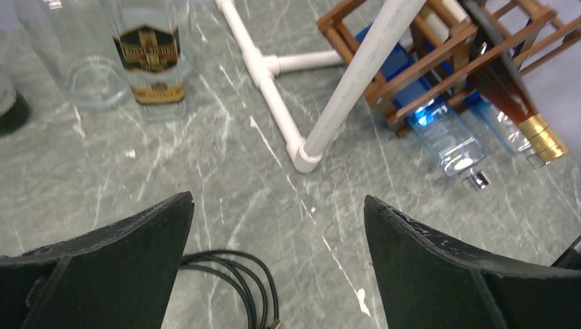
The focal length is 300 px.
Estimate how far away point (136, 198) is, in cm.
37.2
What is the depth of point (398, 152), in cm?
50.5
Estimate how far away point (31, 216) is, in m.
0.336
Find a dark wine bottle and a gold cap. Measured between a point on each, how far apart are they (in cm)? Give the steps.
Dark wine bottle: at (497, 80), depth: about 41.1 cm
Gold cap: at (547, 144), depth: about 39.1 cm
Offset across the image: about 10.6 cm
Depth offset = 41.1 - 39.1 = 2.0 cm
Distance = sqrt(offset across the image^2 + depth offset^2) = sqrt(10.6^2 + 2.0^2) = 10.8 cm
